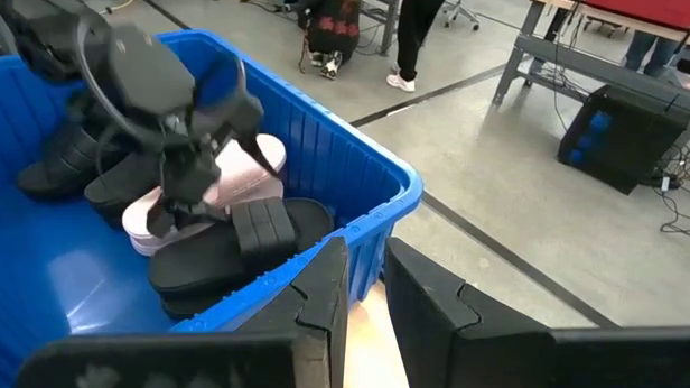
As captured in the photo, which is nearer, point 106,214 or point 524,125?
point 106,214

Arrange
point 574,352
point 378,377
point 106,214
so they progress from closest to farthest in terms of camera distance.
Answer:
1. point 574,352
2. point 378,377
3. point 106,214

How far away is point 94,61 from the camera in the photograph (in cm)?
30.4

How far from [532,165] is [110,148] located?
2.46 meters

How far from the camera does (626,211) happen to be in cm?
217.6

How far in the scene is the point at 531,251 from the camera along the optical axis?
1860 millimetres

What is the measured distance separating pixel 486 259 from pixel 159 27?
360.5 centimetres

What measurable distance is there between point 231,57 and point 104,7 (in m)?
4.25

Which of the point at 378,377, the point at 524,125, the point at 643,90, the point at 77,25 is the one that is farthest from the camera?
the point at 524,125

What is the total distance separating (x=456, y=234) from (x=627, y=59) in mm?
1772

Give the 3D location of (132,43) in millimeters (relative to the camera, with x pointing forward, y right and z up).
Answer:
(291, -174, 123)

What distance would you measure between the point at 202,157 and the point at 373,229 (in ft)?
0.59

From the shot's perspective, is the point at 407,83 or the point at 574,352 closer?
the point at 574,352

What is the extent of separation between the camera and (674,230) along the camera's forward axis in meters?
2.09

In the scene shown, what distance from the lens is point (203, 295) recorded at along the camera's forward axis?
1.422 feet

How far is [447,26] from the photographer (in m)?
4.44

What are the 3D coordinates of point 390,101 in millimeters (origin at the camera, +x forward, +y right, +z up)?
(2878, 357, 730)

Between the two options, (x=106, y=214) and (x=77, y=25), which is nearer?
(x=77, y=25)

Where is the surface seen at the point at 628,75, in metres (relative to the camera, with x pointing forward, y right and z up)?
(2.234, 1.738, 0.723)

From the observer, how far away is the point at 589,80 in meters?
2.63

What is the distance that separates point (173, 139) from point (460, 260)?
64.57 inches

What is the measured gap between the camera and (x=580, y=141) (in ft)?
7.70

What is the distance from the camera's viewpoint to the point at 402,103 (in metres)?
2.87
